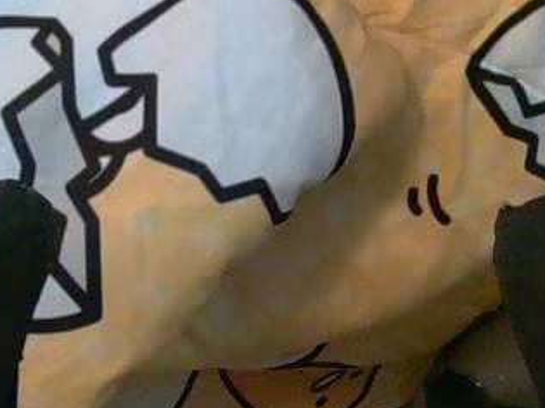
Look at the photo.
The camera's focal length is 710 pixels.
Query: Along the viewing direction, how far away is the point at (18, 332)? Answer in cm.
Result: 8.8 cm
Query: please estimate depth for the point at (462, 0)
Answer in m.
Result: 0.347 m
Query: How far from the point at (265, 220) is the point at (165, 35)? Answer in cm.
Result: 9.0 cm
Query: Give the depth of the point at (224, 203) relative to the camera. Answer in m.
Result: 0.290 m
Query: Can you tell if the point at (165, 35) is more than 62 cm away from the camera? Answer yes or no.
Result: No
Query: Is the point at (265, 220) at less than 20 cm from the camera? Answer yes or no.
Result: No
